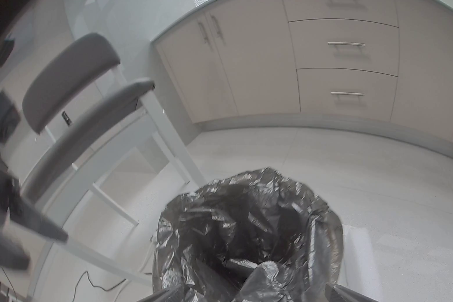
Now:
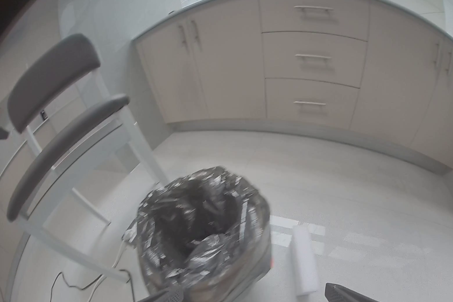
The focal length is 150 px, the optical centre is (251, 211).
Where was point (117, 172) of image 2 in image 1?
[146, 173]
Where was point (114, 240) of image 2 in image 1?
[142, 241]
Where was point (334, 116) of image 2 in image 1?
[374, 107]
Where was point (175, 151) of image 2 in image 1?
[204, 151]
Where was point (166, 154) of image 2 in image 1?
[195, 154]
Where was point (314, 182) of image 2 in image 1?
[359, 181]
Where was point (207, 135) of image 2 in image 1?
[237, 133]
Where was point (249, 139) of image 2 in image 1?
[282, 135]
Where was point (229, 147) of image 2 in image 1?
[262, 144]
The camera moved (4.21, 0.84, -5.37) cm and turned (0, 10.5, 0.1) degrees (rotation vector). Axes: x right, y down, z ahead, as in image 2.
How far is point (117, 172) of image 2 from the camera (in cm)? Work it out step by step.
Same point in image 1: (146, 173)
Lens distortion: too large to triangulate
Estimated depth ≈ 84.8 cm
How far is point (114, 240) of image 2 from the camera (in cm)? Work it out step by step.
Same point in image 1: (142, 241)
Lens distortion: too large to triangulate
Estimated depth ≈ 52.1 cm
